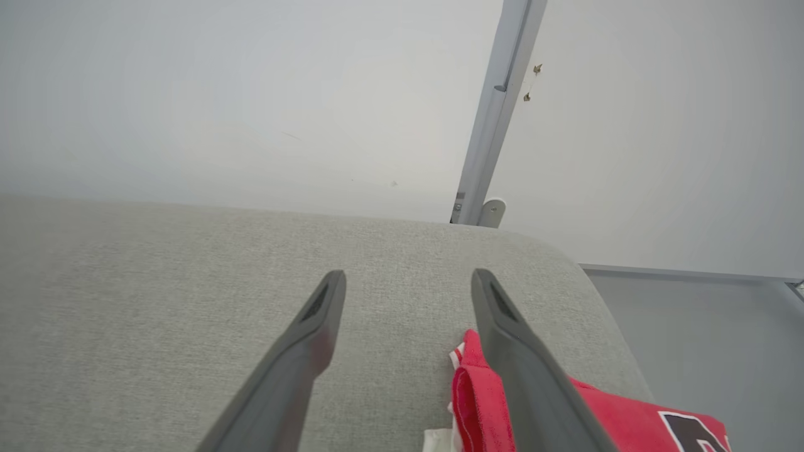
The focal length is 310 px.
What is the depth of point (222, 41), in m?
0.35
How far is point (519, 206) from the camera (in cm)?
56.8
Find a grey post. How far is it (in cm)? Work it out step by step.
Position in the image: (495, 113)
Opposite edges: (478, 106), (512, 114)
Span in the image = √((512 - 478)² + (114 - 106)²) = 35 px
Real span ≈ 5.0 cm
Distance = focal length · real span / span in the image = 310 · 5.0 / 35 = 44.3 cm
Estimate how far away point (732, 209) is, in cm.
60.4
